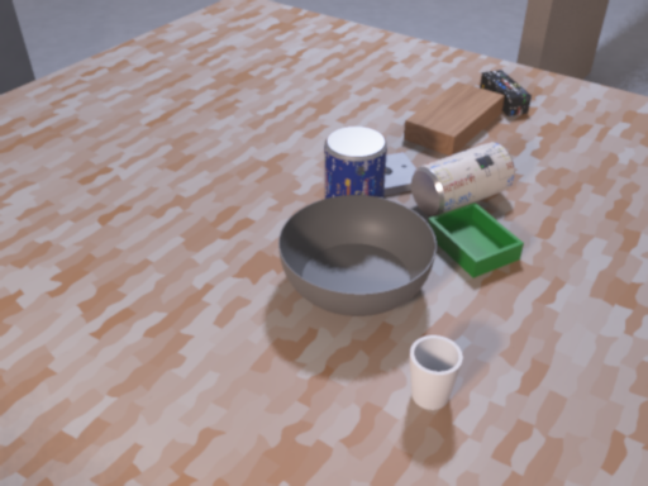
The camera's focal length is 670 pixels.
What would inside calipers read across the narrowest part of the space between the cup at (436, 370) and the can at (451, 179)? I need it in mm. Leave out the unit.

242

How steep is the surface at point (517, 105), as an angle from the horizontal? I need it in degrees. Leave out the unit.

89

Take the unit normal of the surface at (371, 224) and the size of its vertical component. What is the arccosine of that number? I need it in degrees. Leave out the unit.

61

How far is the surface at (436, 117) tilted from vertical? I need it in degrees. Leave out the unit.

90

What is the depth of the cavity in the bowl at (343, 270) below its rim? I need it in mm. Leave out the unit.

54

